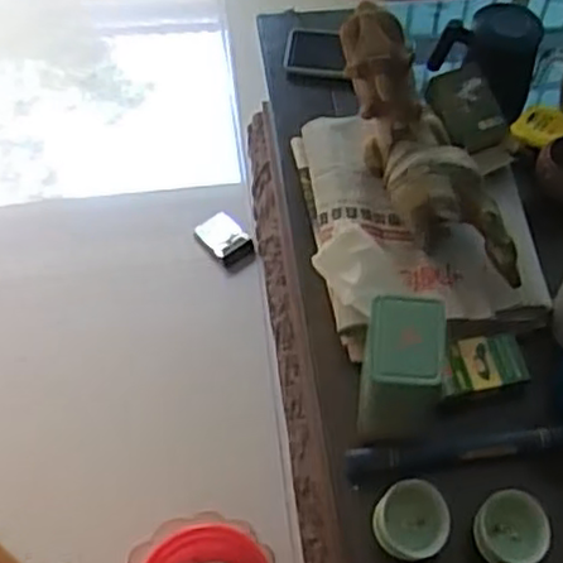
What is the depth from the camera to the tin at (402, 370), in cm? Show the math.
Opposite edges: (411, 296), (395, 440)
Physical size parallel to the image plane ~ 12.9 cm
Size in the image = sqrt((411 - 395)**2 + (440 - 296)**2) = 145 px
Focal length ~ 850 px
Depth = focal length * physical size / size in the image = 850 * 12.9 / 145 = 75.6 cm
